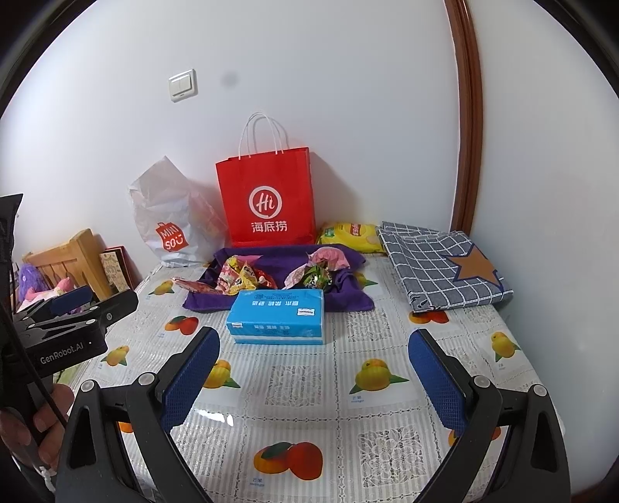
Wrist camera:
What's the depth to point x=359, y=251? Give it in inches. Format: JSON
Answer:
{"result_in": 24.5}
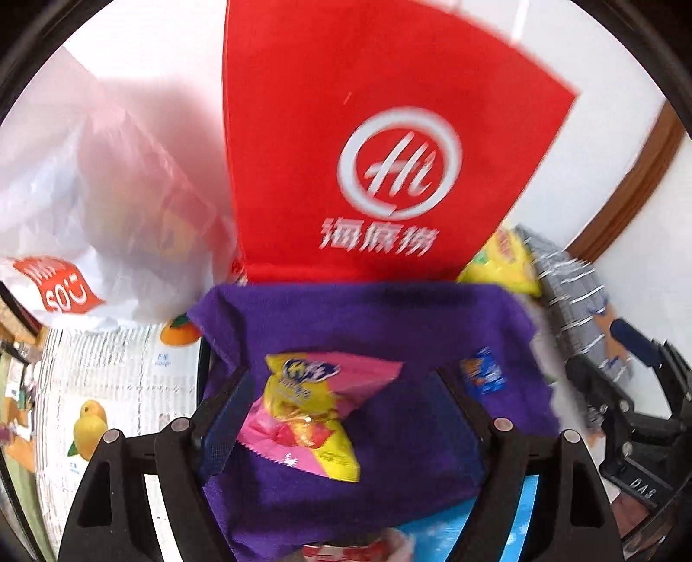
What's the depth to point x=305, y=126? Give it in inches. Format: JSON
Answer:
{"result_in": 5.0}
